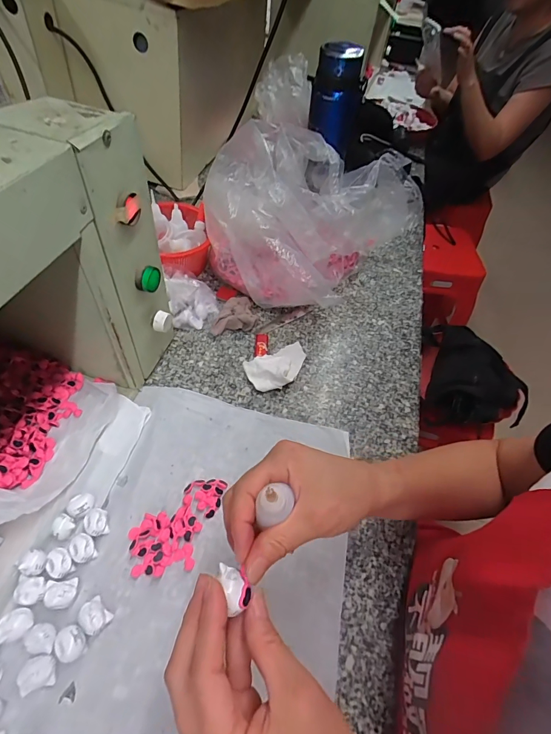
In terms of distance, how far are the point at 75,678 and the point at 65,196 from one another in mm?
379

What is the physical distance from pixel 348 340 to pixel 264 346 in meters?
0.13

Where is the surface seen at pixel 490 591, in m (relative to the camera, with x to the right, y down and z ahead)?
(0.116, 0.121, 0.202)

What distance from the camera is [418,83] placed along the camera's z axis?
110.0 centimetres

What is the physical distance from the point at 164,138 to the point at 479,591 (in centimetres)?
87.7

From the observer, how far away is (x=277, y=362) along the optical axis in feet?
1.64

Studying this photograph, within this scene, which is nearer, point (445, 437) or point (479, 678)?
point (479, 678)

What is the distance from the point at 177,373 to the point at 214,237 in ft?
0.70

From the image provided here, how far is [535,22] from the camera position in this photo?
1022 millimetres

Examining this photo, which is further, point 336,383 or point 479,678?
point 336,383

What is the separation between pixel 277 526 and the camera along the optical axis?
236 mm

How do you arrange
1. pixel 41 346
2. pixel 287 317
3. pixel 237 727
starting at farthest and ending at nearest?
pixel 287 317, pixel 41 346, pixel 237 727

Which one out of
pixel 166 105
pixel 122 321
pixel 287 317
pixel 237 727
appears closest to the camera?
pixel 237 727

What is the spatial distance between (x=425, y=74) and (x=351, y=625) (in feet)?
4.38

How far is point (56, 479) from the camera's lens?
1.242 feet

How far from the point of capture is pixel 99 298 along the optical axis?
1.144 ft

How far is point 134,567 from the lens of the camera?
35.7 centimetres

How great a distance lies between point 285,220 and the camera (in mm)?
516

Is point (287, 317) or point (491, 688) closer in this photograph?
point (491, 688)

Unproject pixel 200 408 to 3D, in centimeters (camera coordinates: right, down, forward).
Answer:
(-9.1, 5.1, 45.8)

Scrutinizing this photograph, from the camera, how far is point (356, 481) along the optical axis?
260 millimetres

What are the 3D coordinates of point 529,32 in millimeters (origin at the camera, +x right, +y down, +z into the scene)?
(696, -916, 1026)

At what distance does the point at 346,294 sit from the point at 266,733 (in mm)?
565
